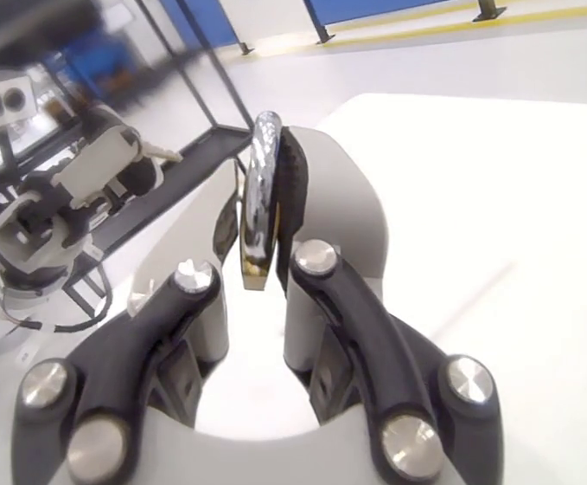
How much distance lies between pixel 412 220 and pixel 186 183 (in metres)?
1.03

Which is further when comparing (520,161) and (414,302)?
(520,161)

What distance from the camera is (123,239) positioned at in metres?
1.30

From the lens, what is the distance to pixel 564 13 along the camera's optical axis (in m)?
1.82

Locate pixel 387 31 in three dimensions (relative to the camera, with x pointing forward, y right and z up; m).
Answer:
(2.789, 0.666, 1.474)

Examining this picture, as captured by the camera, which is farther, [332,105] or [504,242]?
[332,105]

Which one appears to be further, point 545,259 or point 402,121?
point 402,121

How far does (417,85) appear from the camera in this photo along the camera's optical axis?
203.3 centimetres

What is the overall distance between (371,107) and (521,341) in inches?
19.32

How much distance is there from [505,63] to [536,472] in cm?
194.8

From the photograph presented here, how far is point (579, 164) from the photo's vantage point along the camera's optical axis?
1.374 ft

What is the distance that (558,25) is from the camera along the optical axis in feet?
5.84

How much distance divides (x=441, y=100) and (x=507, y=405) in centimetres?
46.2

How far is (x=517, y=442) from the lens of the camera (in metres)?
0.29

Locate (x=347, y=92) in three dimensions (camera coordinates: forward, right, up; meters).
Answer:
(2.382, 0.309, 0.874)

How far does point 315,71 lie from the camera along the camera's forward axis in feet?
9.54

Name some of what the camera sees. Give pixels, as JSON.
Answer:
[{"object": "small silver metal key", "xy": [162, 152]}]

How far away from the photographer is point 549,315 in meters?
0.33
